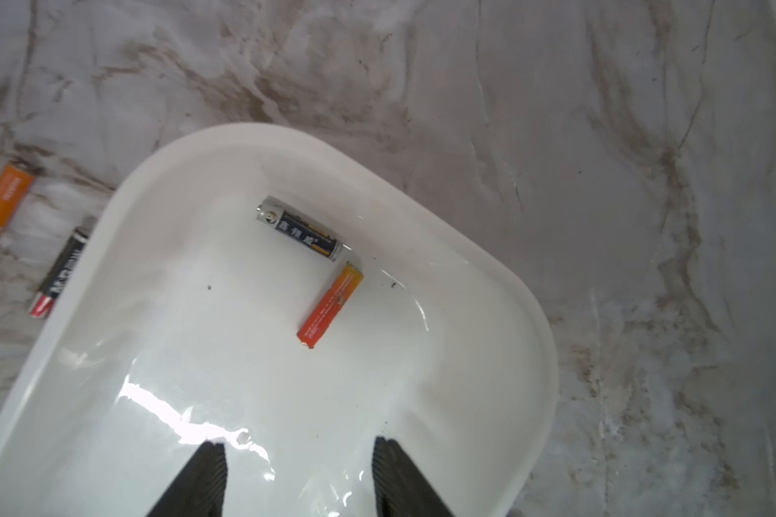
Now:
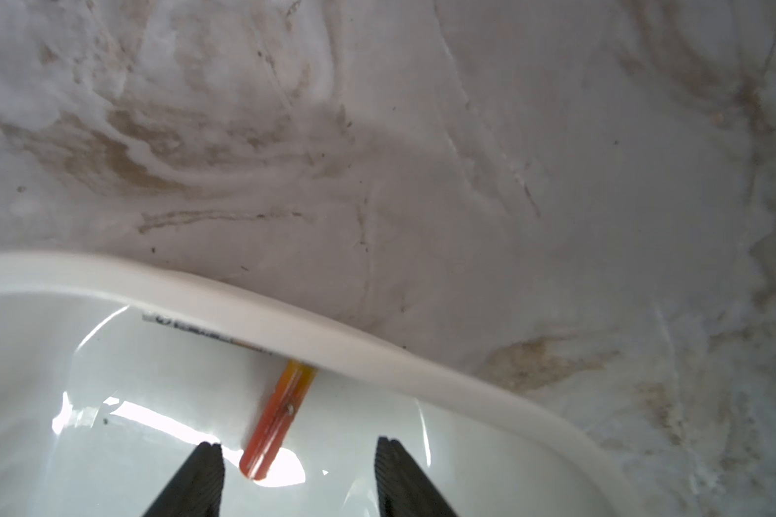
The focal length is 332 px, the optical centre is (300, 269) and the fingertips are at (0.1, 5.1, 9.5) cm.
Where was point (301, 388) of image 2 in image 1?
[350, 287]
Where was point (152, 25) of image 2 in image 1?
[296, 28]
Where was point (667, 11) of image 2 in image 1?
[622, 93]
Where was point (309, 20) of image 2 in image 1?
[396, 47]
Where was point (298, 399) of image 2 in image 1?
[347, 294]
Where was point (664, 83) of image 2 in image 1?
[615, 139]
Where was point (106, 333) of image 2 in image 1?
[228, 226]
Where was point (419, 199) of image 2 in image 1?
[445, 181]
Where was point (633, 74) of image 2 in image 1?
[596, 129]
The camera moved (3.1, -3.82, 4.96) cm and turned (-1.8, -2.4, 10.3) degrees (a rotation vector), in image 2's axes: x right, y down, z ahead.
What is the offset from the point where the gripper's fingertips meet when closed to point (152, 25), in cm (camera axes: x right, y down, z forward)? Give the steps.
In image 1: (296, 28)
Lens distortion: small
Without the rotation = (296, 28) rotated by (1.8, 2.4, -10.3) degrees = (265, 16)
Disparity in x = 265 − 152 = 113 px
Pixels from centre = 265 − 300 = -35 px
Depth = (focal length × move right − pixels from centre × move ahead) / disparity = (332 × 3.1 − (-35) × 4.96) / 113 = (1029.2 − (-173.6)) / 113 = 1202.8 / 113 = 10.6 cm
Right of the camera ≈ -4.7 cm
Down from the camera ≈ -7.3 cm
Offset = (right, down, depth) − fingertips = (-4.7, -7.3, 10.6) − (0.1, 5.1, 9.5) = (-4.8, -12.4, 1.1) cm
Would the fingertips close on that exact spot? no
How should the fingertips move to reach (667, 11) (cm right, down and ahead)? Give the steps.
In image 1: (622, 93)
Lens distortion: small, but non-square pixels can throw off triangulation
Depth by eye ≈ 11.7 cm
Right of the camera ≈ 13.0 cm
Down from the camera ≈ -8.5 cm
Offset = (right, down, depth) − fingertips = (13.0, -8.5, 11.7) − (0.1, 5.1, 9.5) = (12.9, -13.6, 2.2) cm
Would the fingertips close on that exact spot? no
